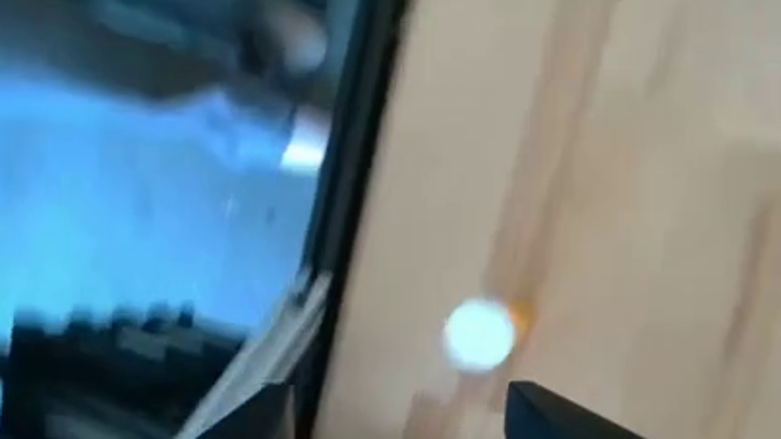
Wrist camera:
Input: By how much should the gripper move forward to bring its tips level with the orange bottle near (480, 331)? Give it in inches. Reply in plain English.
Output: 5.0 inches from the fingertips.
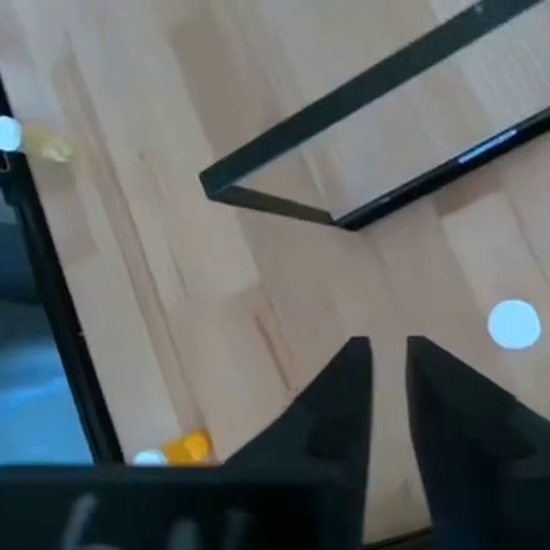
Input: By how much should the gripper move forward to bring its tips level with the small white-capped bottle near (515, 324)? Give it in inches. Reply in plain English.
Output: 7.6 inches from the fingertips.
